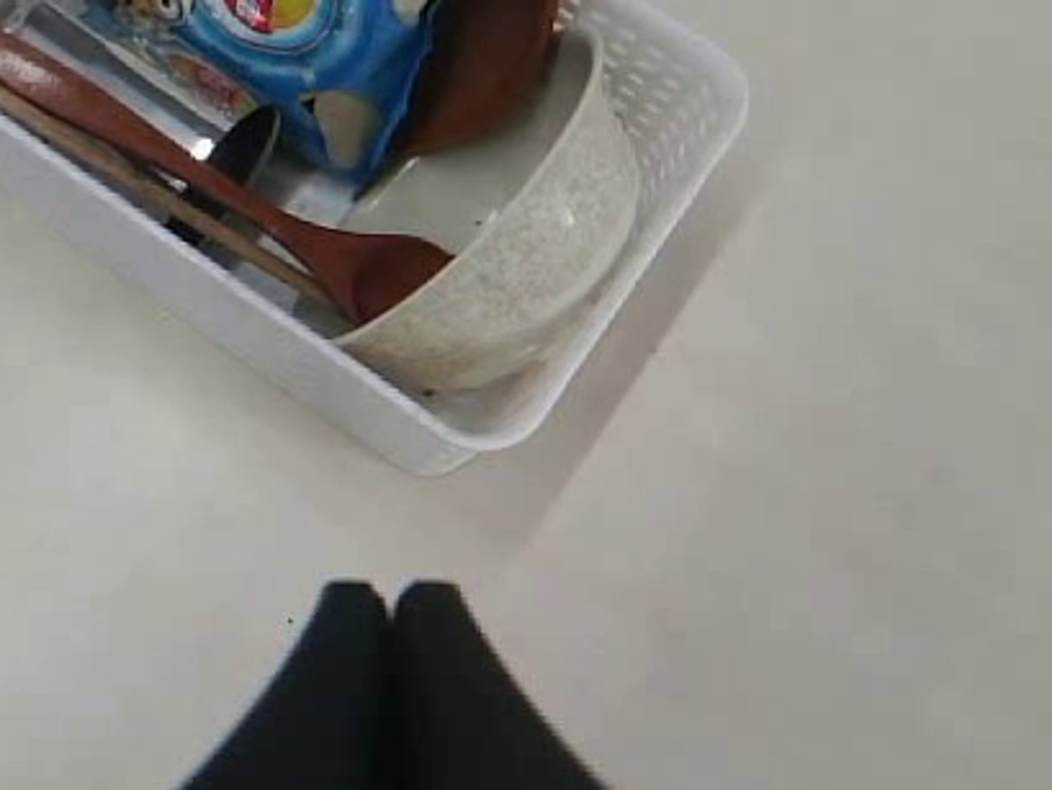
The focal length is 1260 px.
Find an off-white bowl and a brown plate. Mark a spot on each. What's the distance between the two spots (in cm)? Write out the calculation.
Off-white bowl: at (531, 207), depth ~ 32.9 cm
Brown plate: at (492, 32), depth ~ 39.2 cm
Gap in the image plane ~ 6.1 cm
Depth gap = 39.2 - 32.9 = 6.3 cm
Straight-line distance = sqrt(gap in the image plane**2 + depth gap**2) = sqrt(6.1**2 + 6.3**2) = 8.8 cm
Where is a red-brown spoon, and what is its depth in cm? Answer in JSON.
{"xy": [366, 271], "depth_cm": 37.8}
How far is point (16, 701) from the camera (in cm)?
39.2
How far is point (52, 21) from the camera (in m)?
0.385
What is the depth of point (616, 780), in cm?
39.9
